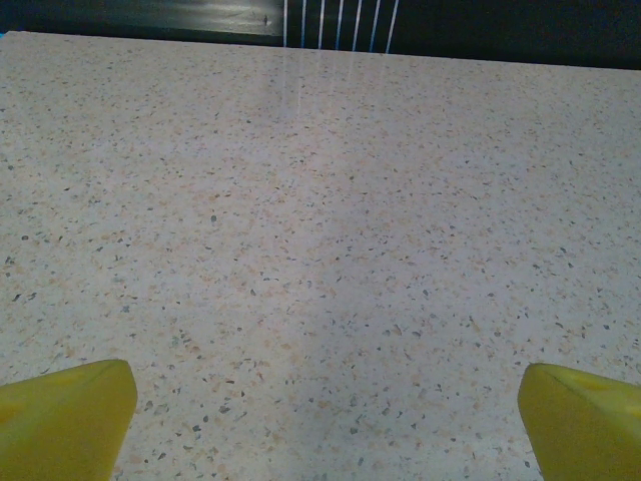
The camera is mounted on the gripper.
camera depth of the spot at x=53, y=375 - 0.08 meters
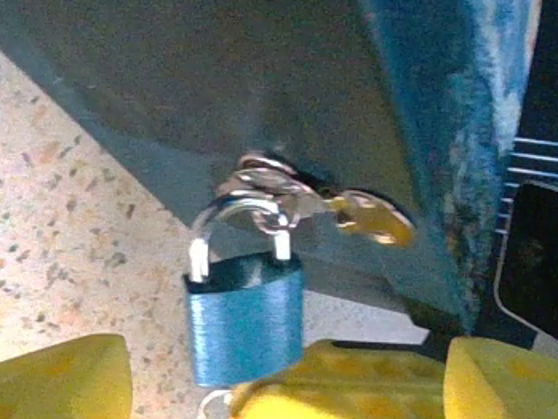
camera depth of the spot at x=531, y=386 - 0.08 meters
